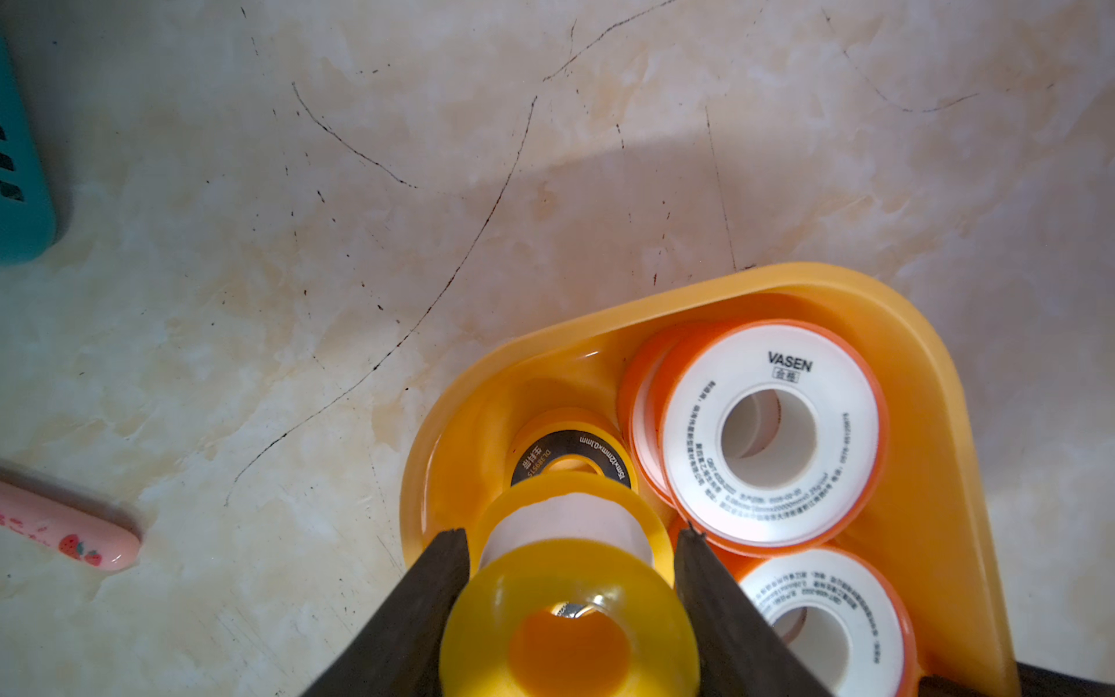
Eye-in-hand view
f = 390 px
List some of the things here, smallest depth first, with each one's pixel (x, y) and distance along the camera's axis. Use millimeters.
1. white orange tape roll: [878, 434]; 122 mm
2. white orange tape roll: [845, 623]; 130 mm

